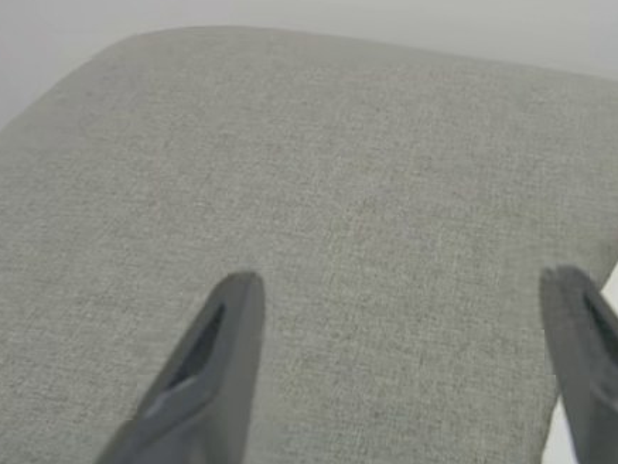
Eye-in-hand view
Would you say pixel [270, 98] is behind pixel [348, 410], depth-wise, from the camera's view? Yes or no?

yes

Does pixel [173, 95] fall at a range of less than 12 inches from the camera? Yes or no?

no

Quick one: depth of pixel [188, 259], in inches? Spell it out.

eleven inches

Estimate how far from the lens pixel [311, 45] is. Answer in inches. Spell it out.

eighteen inches

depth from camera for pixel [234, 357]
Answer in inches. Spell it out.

three inches

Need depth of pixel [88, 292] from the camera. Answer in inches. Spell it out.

eleven inches

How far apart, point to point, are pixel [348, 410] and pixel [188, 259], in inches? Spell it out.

four inches

